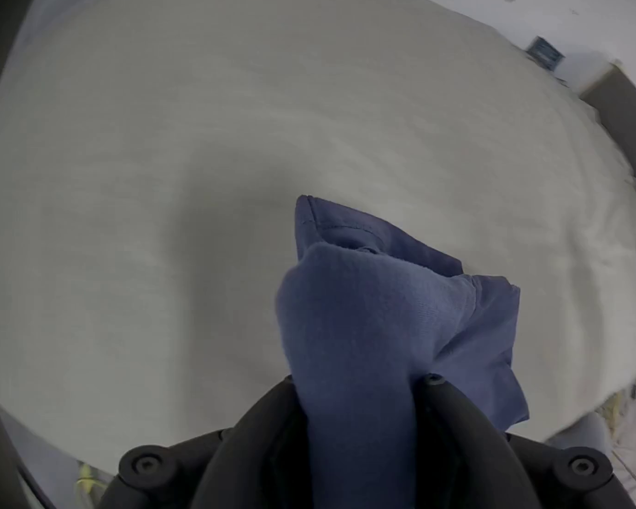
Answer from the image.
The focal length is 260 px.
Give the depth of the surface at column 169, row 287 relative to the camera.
0.140 m
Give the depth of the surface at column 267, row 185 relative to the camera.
0.172 m
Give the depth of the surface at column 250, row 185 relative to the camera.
0.169 m
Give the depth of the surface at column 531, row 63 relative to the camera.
0.530 m
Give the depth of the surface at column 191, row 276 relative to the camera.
0.145 m
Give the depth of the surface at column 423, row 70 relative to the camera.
0.268 m
